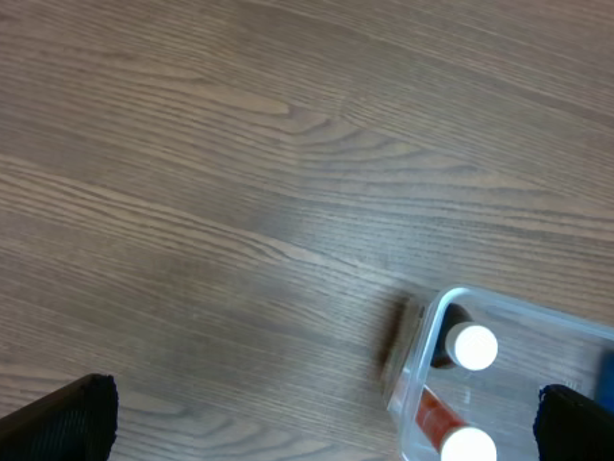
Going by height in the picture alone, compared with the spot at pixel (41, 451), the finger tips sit higher.
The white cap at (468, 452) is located 0.21 meters from the end effector's fingertips.
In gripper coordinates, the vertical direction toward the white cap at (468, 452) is down.
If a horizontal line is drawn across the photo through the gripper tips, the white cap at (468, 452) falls below it.
